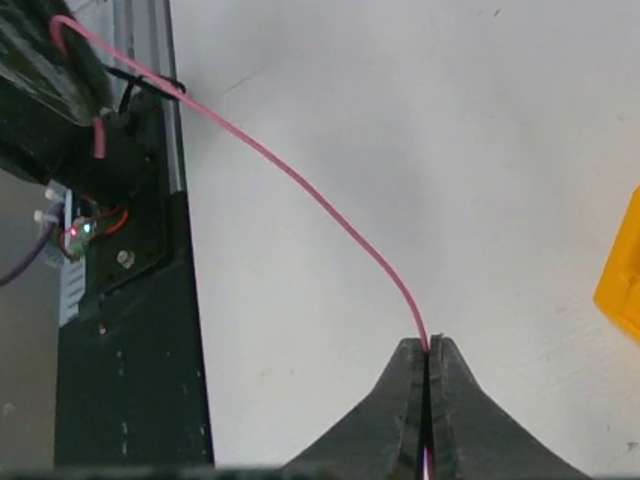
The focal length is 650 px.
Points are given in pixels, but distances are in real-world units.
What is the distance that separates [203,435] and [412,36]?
31.1 centimetres

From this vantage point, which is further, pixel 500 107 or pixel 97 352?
pixel 97 352

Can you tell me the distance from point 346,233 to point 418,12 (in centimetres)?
18.3

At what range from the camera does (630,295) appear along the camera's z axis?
26.8 cm

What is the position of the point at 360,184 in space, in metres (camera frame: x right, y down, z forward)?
(0.029, -0.037, 0.443)

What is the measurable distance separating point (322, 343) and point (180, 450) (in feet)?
0.380

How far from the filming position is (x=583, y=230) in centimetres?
33.8

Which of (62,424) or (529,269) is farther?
(62,424)

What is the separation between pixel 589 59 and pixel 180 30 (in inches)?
16.12

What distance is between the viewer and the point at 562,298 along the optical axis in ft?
1.077

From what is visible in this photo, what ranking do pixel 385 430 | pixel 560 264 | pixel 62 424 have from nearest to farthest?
pixel 385 430, pixel 560 264, pixel 62 424

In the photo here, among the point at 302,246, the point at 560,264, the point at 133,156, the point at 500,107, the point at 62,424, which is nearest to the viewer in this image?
the point at 560,264

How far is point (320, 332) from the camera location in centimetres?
40.6

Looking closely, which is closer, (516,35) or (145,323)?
(516,35)

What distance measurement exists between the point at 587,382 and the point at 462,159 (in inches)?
6.48

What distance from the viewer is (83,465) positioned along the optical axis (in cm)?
46.7

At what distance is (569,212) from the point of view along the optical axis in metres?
0.348

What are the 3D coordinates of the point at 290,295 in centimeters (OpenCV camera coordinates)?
(-1.7, 3.6, 43.3)

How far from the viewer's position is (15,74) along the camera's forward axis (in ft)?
0.618

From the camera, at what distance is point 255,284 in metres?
0.455

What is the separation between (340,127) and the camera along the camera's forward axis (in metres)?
0.478

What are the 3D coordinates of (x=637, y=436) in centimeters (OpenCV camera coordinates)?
(14.7, 9.1, 27.8)

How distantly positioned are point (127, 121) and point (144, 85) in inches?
1.38
